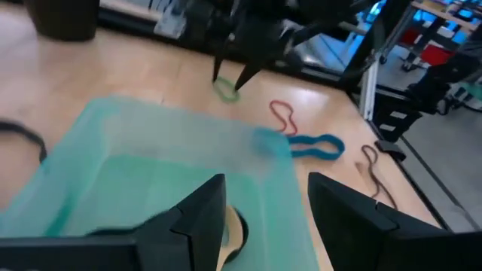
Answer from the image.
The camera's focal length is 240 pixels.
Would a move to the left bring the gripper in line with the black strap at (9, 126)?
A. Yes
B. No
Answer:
A
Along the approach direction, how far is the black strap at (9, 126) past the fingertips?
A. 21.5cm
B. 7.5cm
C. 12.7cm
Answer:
C
